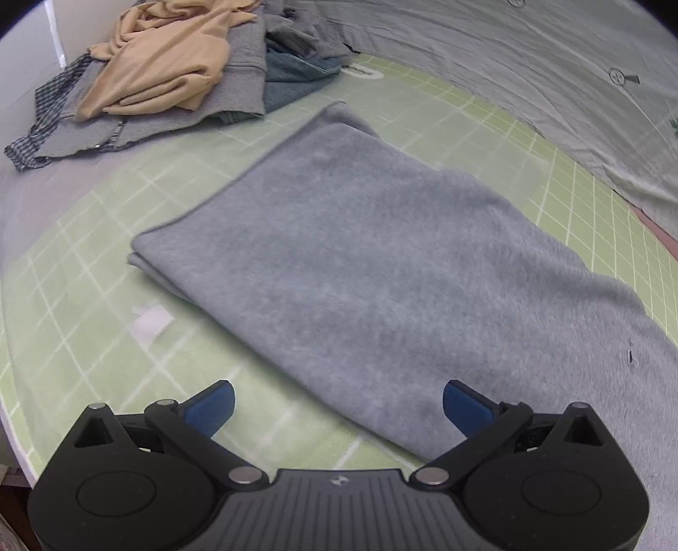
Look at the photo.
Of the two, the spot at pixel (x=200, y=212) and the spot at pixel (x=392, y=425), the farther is the spot at pixel (x=200, y=212).
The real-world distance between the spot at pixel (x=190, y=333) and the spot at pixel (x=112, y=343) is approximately 6 cm.
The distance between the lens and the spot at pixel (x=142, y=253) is 18 cm.
